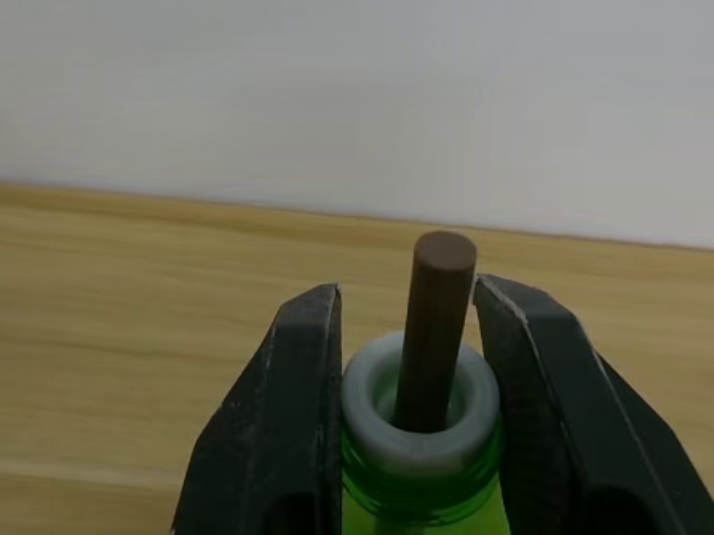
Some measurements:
how far away is the liquid bottle at (424, 526) from the camera in this shot
Use a full sentence. Along the camera's viewing axis, the liquid bottle at (424, 526) is 8.4 centimetres out.
What distance is the spot at (176, 529) from the camera at? Use a full sentence. The z-distance from the camera to the spot at (176, 529) is 6.1 centimetres.
Kindly provide the distance between the liquid bottle at (424, 526) and the spot at (265, 355). Use a full sentence. The Euclidean distance from the liquid bottle at (424, 526) to the spot at (265, 355) measures 3.3 centimetres.
From the camera, how far is the brown wick rod at (435, 326)? Use a full sentence. Measured from the camera, the brown wick rod at (435, 326) is 7.6 centimetres away.
how far away is the spot at (518, 471) from the camera in this shot
Use a full sentence. The range from the camera to the spot at (518, 471) is 7.7 centimetres.
Kindly provide the distance between the brown wick rod at (435, 326) and the spot at (393, 342). Use a full sentence. A straight line from the brown wick rod at (435, 326) to the spot at (393, 342) would be 1.4 centimetres long.
